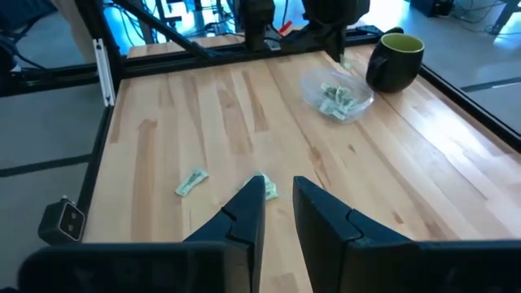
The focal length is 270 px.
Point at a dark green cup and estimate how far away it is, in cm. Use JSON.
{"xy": [395, 61], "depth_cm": 52.6}
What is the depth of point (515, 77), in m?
2.213
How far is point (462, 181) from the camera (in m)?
0.422
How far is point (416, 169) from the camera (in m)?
0.442
